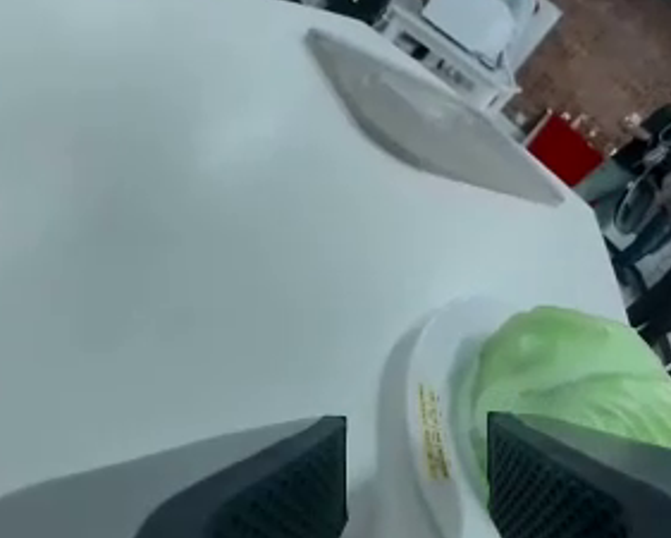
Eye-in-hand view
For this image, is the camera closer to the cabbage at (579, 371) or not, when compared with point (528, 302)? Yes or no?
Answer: Yes.
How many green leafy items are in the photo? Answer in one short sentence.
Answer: There is one green leafy item.
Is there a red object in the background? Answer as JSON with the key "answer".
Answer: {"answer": "yes"}
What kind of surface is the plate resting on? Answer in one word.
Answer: Table
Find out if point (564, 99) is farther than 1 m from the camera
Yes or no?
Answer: Yes.
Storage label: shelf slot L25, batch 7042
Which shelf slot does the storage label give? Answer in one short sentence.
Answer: The shelf slot is L25.
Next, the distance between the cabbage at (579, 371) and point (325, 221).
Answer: 0.135 m.
